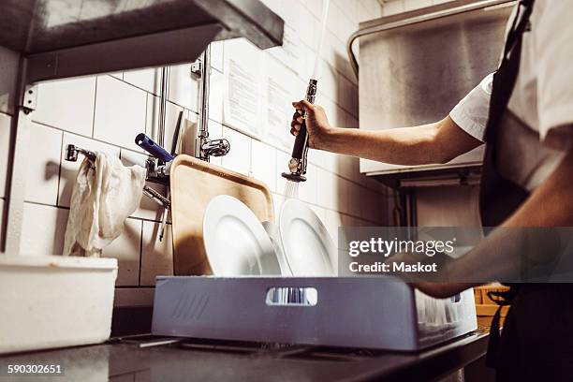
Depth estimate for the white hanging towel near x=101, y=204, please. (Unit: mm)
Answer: 1562 millimeters
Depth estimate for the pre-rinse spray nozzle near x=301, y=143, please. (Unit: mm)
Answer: 1898 millimeters
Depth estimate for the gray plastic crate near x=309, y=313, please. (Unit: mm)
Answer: 1379 millimeters
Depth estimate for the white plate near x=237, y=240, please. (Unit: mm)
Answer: 1716 millimeters
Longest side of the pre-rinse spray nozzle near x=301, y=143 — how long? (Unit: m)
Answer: 0.239 meters
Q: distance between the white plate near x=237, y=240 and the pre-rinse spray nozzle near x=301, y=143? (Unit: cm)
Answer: 31.2 centimeters
